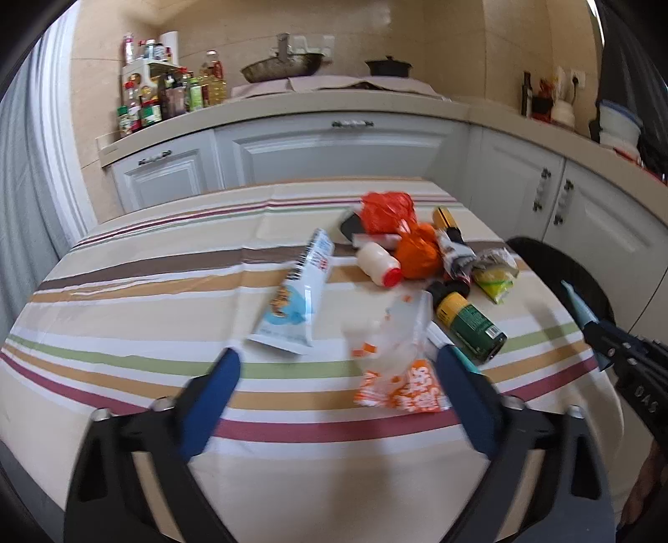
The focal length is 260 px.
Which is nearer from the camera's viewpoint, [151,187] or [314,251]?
[314,251]

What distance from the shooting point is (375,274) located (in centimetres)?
20.1

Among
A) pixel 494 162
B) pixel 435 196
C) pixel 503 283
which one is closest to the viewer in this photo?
pixel 503 283

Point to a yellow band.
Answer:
[451,307]

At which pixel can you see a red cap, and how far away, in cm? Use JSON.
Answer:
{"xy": [392, 277], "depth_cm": 20.0}

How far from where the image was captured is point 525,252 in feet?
1.35

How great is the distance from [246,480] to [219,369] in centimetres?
6.8

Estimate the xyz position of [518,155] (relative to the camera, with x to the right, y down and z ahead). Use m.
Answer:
(0.500, -0.347, 0.515)

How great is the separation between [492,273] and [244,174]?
2.318 ft

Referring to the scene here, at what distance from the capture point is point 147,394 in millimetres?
125

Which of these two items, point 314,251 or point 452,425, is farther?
point 314,251

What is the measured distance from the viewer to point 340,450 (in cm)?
11.1

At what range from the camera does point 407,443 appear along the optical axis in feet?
0.36

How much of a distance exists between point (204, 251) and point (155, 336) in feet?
0.41

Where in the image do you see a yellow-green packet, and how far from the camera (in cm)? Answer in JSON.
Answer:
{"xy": [495, 276], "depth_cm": 19.6}

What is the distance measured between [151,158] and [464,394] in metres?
0.85

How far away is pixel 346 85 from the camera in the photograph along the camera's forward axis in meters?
0.58

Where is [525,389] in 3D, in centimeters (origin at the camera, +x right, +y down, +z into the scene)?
(12.4, 7.2, 12.4)

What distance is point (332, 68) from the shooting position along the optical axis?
904 millimetres

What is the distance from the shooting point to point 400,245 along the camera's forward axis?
209 millimetres
